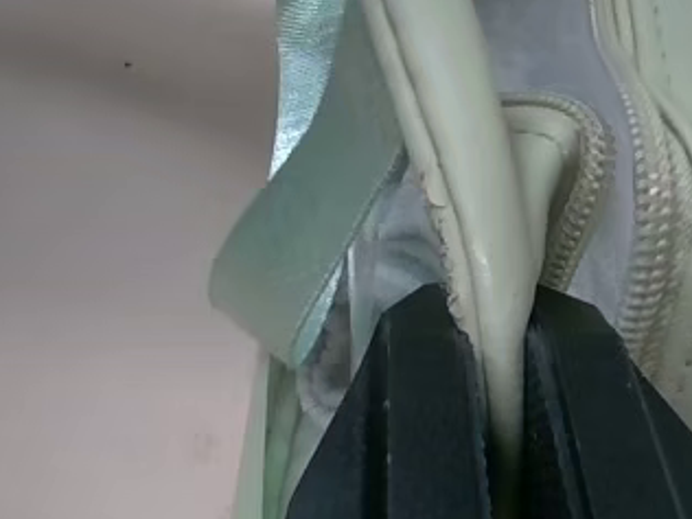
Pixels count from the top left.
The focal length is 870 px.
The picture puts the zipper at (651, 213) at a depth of 9.1 centimeters.
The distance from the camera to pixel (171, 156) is 27.5 centimeters.
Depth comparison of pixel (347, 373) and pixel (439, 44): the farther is pixel (347, 373).
